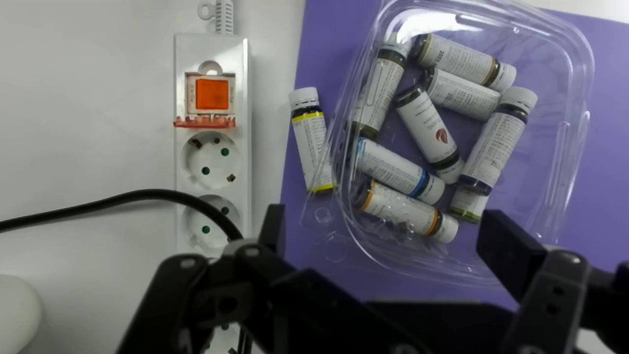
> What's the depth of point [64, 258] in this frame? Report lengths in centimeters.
Point [64, 258] sits about 27.3cm away.
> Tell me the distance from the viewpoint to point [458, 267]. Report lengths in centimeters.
Its depth is about 29.5cm.
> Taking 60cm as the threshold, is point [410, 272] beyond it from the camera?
No.
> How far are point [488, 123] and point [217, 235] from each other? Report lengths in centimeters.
Approximately 21.1cm.
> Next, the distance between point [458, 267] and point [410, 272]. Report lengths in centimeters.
Close to 4.0cm.
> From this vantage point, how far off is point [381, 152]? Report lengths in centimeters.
The camera is 26.4cm from point [381, 152].
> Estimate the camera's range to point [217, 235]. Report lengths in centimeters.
Point [217, 235] sits about 25.9cm away.
